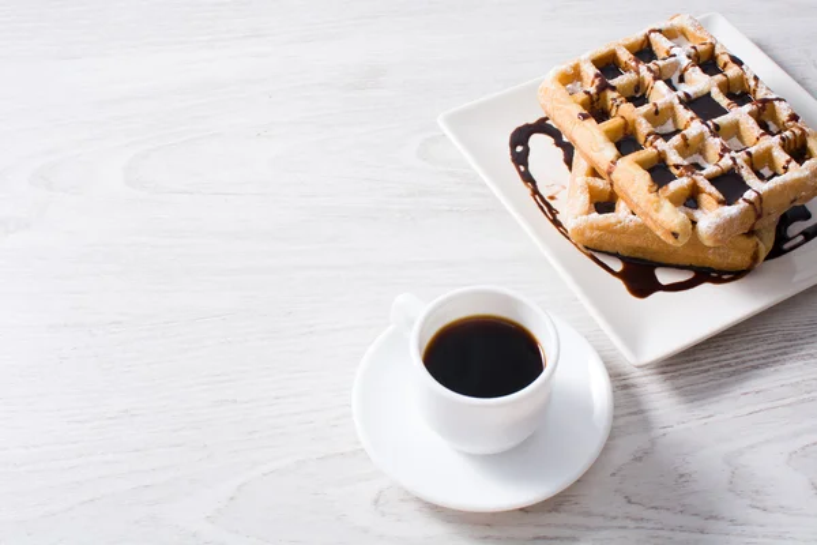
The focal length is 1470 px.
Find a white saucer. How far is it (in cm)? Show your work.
Position in the image: (490, 472)
Edges: (357, 431), (607, 433)
Span in the image = √((607 - 357)² + (433 - 431)²) = 250 px
Actual span ≈ 11.6 cm
Distance = focal length × actual span / span in the image = 1470 × 11.6 / 250 = 68.2 cm
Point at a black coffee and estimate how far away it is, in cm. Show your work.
Position in the image: (484, 357)
Edges: (422, 356), (543, 359)
Span in the image = √((543 - 422)² + (359 - 356)²) = 121 px
Actual span ≈ 5.5 cm
Distance = focal length × actual span / span in the image = 1470 × 5.5 / 121 = 66.8 cm
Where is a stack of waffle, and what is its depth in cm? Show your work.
Position in the image: (678, 149)
Edges: (553, 70), (779, 214)
Span in the image = √((779 - 553)² + (214 - 70)²) = 268 px
Actual span ≈ 14.0 cm
Distance = focal length × actual span / span in the image = 1470 × 14.0 / 268 = 76.8 cm
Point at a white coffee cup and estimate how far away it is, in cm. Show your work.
Position in the image: (465, 409)
Edges: (447, 294), (508, 448)
Span in the image = √((508 - 447)² + (448 - 294)²) = 166 px
Actual span ≈ 7.4 cm
Distance = focal length × actual span / span in the image = 1470 × 7.4 / 166 = 65.5 cm
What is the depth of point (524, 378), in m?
0.660
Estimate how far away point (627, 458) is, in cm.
70.6
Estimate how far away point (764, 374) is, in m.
0.735
